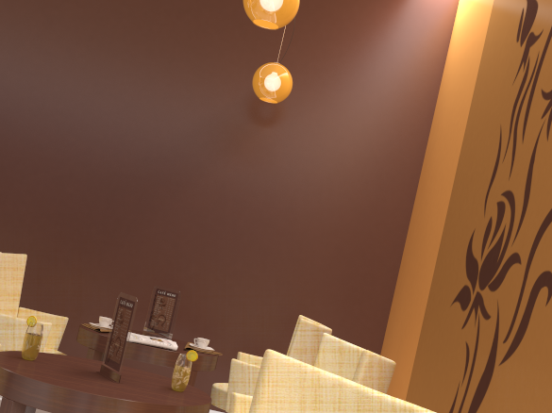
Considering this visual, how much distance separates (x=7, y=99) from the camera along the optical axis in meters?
6.52

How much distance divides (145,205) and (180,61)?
1.18 metres

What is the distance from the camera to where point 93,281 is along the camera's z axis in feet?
21.6

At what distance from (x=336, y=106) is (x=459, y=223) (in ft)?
7.56

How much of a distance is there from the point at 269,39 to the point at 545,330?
14.7ft

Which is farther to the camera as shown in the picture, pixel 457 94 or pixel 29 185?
pixel 29 185

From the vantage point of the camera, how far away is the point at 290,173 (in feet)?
22.2

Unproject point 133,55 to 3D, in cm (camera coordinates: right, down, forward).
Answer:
(-112, -119, 673)

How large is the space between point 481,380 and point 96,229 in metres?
3.88

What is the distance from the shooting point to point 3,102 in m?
6.52

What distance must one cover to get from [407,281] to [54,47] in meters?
3.26

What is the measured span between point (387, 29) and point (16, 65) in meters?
2.94

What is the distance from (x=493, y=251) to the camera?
3850mm

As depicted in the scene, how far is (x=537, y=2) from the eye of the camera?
13.7 ft

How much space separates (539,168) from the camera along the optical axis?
3425 mm

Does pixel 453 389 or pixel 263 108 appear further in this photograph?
pixel 263 108

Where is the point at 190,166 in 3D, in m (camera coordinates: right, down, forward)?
(-0.68, -0.32, 6.72)

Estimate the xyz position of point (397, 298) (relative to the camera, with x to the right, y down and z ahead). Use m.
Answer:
(0.94, 0.71, 6.44)

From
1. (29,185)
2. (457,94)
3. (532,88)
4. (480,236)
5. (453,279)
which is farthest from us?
(29,185)

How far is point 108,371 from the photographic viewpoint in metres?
3.29

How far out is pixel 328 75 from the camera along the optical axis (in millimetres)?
6847

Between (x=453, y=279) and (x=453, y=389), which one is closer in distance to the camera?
(x=453, y=389)

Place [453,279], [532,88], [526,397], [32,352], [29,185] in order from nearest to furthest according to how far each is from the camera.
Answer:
[526,397]
[32,352]
[532,88]
[453,279]
[29,185]
